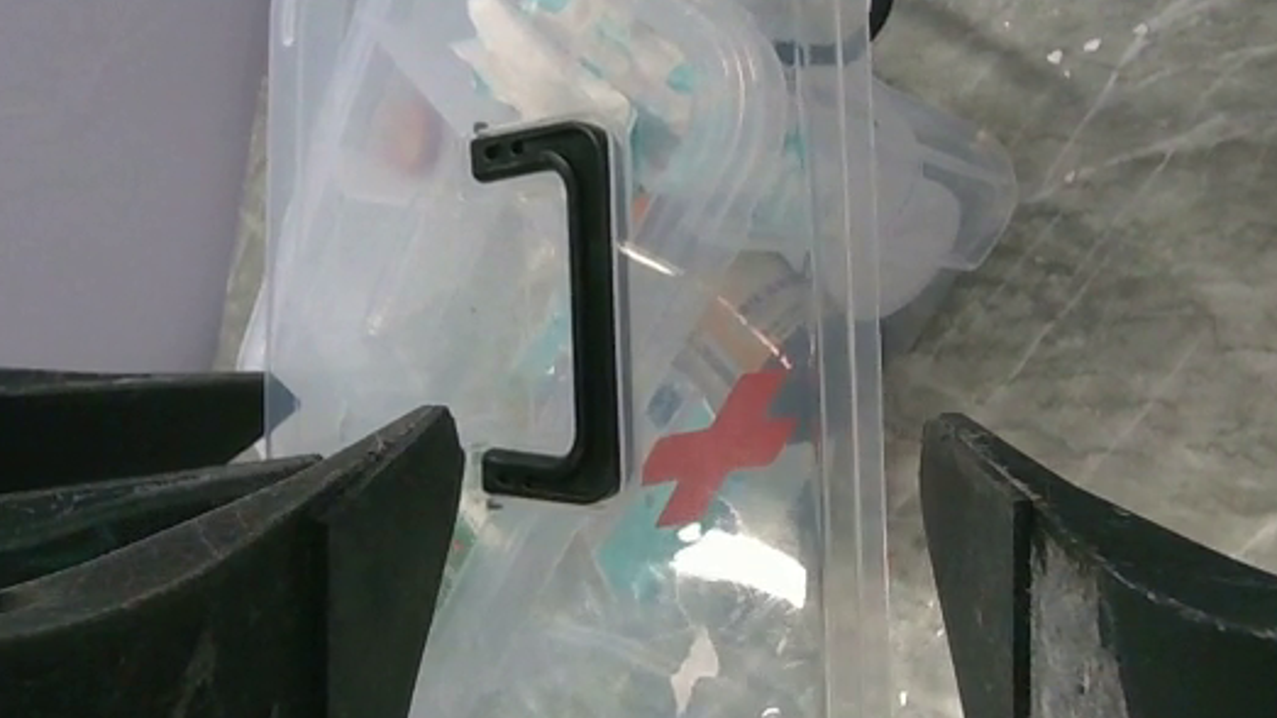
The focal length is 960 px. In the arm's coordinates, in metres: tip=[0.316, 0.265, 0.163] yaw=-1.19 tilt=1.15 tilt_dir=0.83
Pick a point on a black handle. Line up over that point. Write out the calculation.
Black handle: pixel (570, 150)
Where the gripper would land: (1106, 405)
Offset right in the image ≈ -0.053 m
Offset up in the image ≈ 0.053 m
Image right, in the arm's axes = (cos(yaw), sin(yaw)) = (cos(-1.19), sin(-1.19)) = (0.372, -0.928)
Image up, in the arm's axes = (-sin(yaw), cos(yaw)) = (0.928, 0.372)
Move = offset right × image right + offset up × image up = -0.053 × (0.372, -0.928) + 0.053 × (0.928, 0.372) = (0.029, 0.069) m
Goal = tip + move = (0.316, 0.265) + (0.029, 0.069) = (0.345, 0.334) m
Distance to move = √(0.029² + 0.069²) = 0.075 m
Lined up before moving (within 0.02 m)? 0.075 ≥ 0.02, so no
